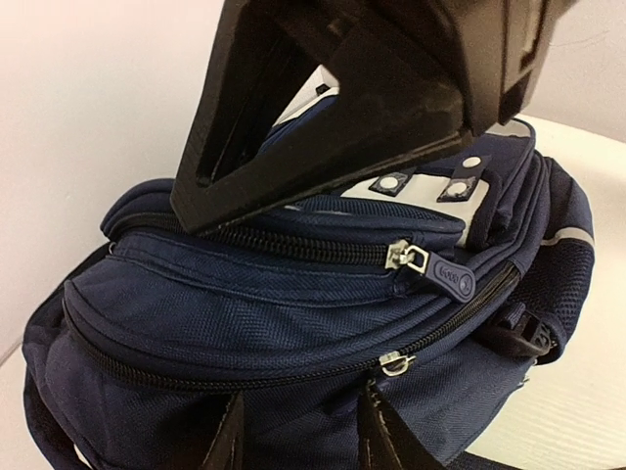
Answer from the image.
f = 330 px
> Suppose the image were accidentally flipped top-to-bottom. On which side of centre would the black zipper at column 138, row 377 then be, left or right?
left
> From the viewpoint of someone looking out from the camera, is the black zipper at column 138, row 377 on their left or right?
left
